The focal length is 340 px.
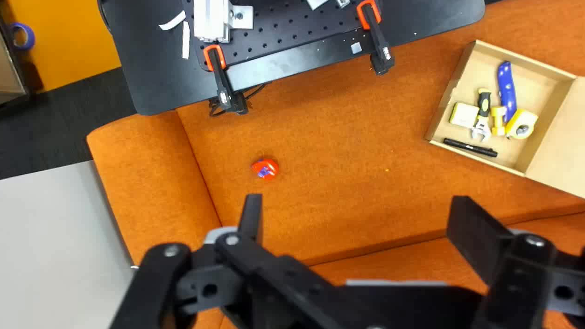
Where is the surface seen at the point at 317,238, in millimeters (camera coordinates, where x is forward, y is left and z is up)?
(928, -67, -200)

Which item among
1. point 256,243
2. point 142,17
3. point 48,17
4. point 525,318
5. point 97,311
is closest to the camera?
point 525,318

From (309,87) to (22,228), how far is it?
2.220 ft

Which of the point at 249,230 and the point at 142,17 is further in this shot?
the point at 142,17

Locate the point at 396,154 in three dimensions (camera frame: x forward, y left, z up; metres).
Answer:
(0.873, -0.265, 0.025)

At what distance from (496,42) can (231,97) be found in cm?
65.4

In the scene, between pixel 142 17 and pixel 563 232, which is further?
pixel 563 232

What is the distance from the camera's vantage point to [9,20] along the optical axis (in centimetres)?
133.9

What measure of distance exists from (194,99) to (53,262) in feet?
1.53

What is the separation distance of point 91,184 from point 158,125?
0.782 ft

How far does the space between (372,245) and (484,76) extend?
50.2 cm

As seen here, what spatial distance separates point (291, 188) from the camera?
91.0 cm

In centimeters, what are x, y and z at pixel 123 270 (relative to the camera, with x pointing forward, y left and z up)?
(89.0, 43.7, -27.5)

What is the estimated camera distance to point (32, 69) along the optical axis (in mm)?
1365

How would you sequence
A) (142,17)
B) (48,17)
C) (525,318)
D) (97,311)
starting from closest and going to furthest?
1. (525,318)
2. (142,17)
3. (97,311)
4. (48,17)

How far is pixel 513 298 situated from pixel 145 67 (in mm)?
620

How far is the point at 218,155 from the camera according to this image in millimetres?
910

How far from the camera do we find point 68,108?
1.37 metres

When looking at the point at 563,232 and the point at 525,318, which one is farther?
the point at 563,232

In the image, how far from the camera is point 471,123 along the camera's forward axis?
0.81 metres

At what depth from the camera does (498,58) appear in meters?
0.79

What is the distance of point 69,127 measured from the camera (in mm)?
1384

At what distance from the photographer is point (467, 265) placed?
0.76 meters
